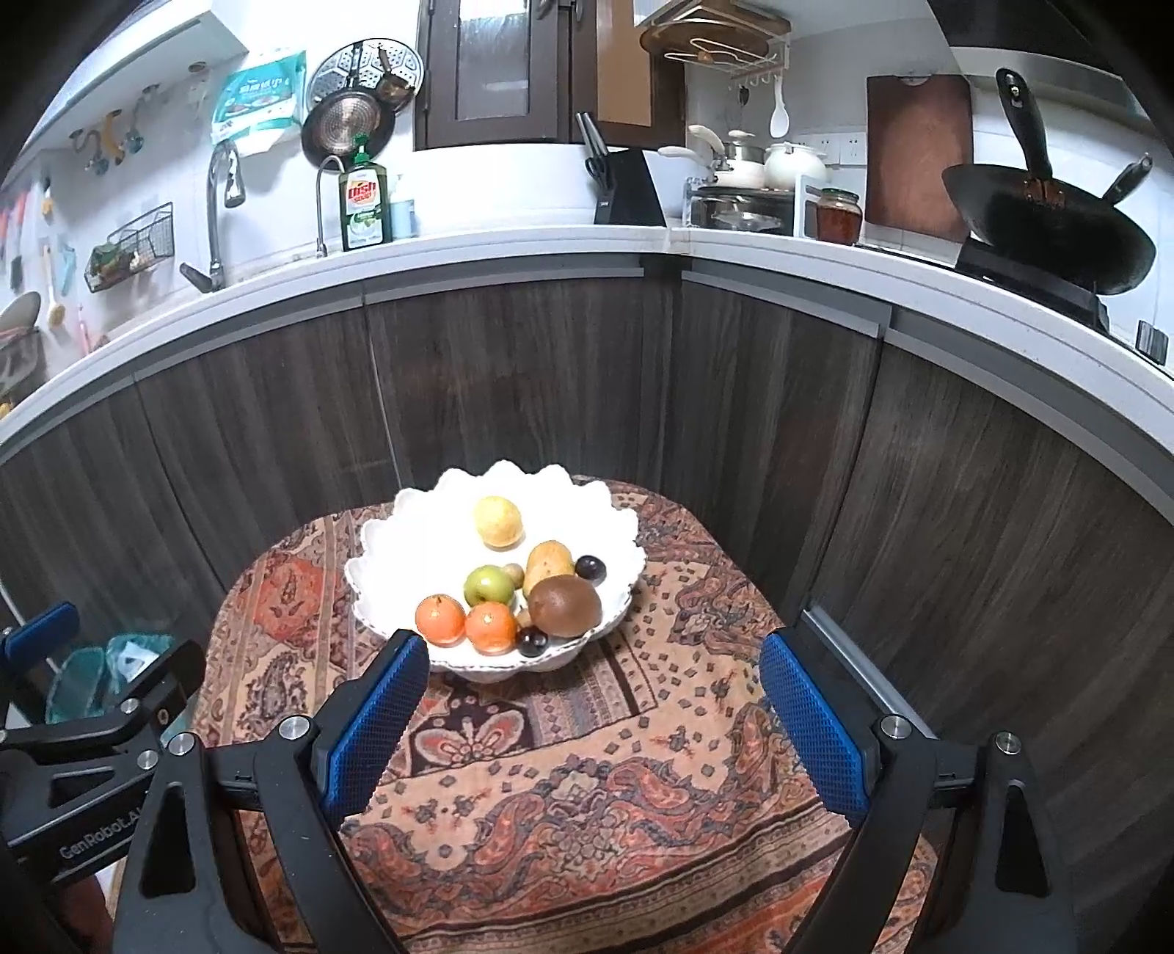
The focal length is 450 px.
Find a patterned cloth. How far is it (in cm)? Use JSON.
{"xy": [621, 800], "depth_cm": 27.2}
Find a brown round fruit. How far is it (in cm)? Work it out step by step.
Pixel: (564, 604)
Edge pixels: (531, 617), (597, 595)
Apparent size = √((597 − 531)² + (617 − 595)²) = 70 px
Real size ≈ 5.8 cm
Distance from the camera = focal length × real size ÷ apparent size = 450 × 5.8 ÷ 70 = 37.3 cm
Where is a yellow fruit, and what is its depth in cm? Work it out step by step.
Pixel: (495, 514)
Edge pixels: (494, 496), (501, 548)
Apparent size = √((501 − 494)² + (548 − 496)²) = 52 px
Real size ≈ 5.7 cm
Distance from the camera = focal length × real size ÷ apparent size = 450 × 5.7 ÷ 52 = 49.3 cm
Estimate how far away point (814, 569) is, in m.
0.476
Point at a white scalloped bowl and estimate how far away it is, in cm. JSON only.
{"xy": [425, 548], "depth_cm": 47.0}
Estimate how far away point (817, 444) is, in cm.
42.9
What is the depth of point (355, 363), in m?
0.530
